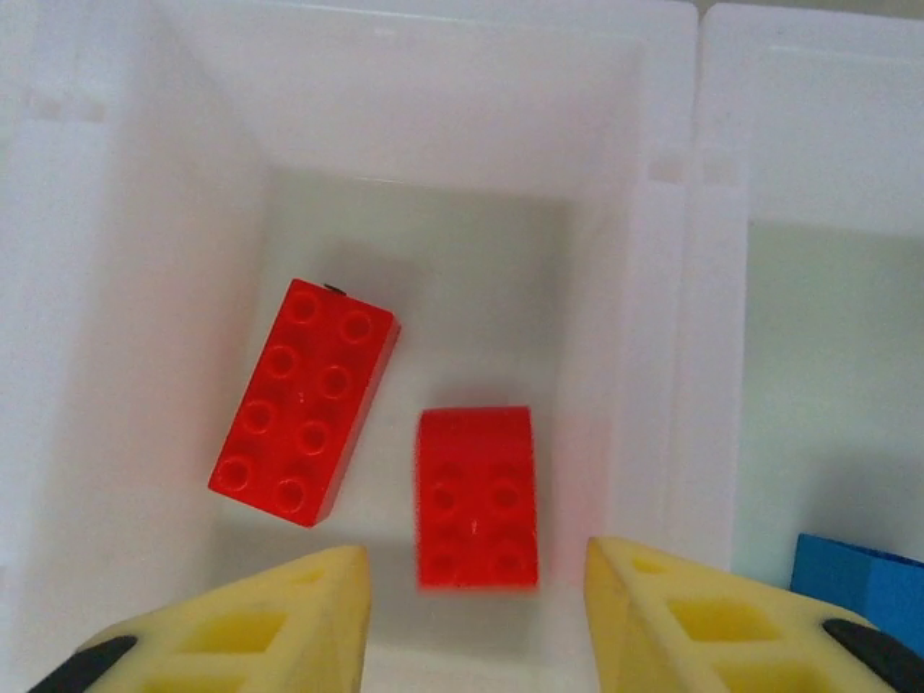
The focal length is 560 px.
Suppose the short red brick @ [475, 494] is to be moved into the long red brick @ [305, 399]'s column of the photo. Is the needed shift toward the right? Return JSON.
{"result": "no"}
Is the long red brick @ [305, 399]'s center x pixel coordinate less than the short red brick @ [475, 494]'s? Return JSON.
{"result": "yes"}
